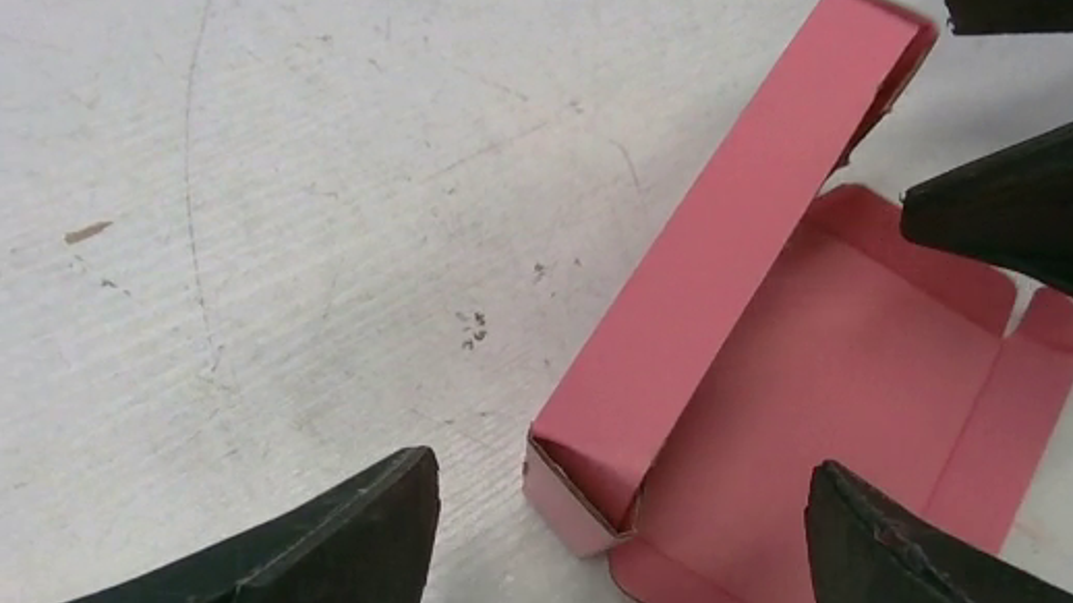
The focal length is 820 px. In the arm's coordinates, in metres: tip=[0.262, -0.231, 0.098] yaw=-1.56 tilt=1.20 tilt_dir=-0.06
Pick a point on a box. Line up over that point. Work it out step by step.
Box: pixel (781, 338)
Going straight down, the gripper lands at: (618, 473)
Error right in the picture ≈ 0.058 m
Error up in the picture ≈ 0.059 m
Picture right, in the arm's axes = (cos(yaw), sin(yaw)) = (cos(-1.56), sin(-1.56)) = (0.011, -1.000)
Picture up, in the arm's axes = (-sin(yaw), cos(yaw)) = (1.000, 0.011)
Move = error right × picture right + error up × picture up = 0.058 × (0.011, -1.000) + 0.059 × (1.000, 0.011) = (0.060, -0.057) m
Goal = tip + move = (0.262, -0.231) + (0.060, -0.057) = (0.322, -0.288) m
Distance to move = √(0.060² + (-0.057)²) = 0.083 m
Lined up already (within 0.02 m)? 0.083 ≥ 0.02, so no
